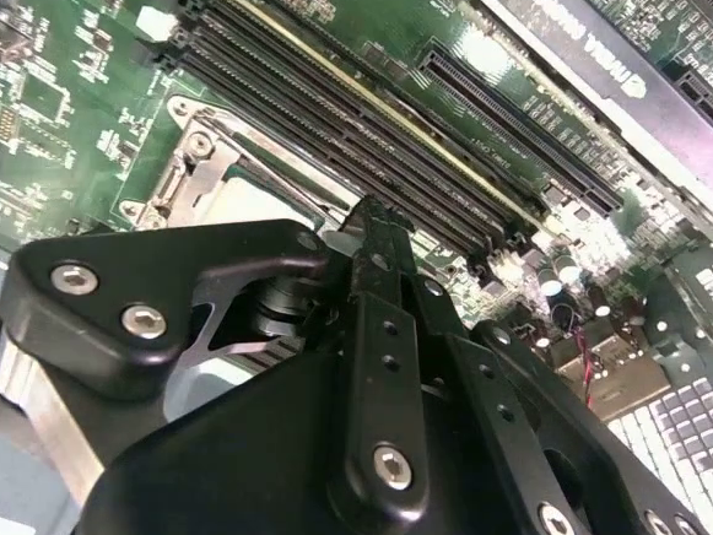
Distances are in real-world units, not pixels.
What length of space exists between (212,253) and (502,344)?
0.07 metres

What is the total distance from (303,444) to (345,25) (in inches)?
5.18

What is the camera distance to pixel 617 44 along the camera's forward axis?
0.283 ft

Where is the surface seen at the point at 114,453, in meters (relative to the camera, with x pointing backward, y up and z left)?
(-0.062, -0.024, 0.031)

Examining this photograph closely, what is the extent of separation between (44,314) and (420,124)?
0.14 m

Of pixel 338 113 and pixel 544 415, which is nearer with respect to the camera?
pixel 544 415

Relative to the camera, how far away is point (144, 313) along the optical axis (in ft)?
0.23

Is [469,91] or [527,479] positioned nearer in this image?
[527,479]

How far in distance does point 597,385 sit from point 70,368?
0.22m

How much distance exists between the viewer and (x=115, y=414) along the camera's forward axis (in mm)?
67

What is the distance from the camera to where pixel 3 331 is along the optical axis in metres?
0.07

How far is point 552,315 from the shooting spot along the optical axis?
20.8 cm

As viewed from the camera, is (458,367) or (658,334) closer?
(458,367)

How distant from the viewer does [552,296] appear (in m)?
0.21

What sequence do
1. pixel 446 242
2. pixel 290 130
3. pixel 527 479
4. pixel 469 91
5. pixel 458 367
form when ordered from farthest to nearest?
pixel 446 242 → pixel 290 130 → pixel 469 91 → pixel 458 367 → pixel 527 479

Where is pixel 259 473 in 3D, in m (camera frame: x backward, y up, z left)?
(-0.061, -0.026, 0.012)

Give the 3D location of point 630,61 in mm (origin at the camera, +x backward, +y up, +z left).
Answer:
(-88, 37, -50)

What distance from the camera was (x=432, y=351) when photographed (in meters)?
0.10

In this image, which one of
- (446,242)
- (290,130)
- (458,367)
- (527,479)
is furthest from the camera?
(446,242)

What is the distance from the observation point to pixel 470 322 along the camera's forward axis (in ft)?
0.75

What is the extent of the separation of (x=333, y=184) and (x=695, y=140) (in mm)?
119

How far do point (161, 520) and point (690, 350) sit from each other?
20.6 cm

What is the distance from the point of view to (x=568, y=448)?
9.6cm
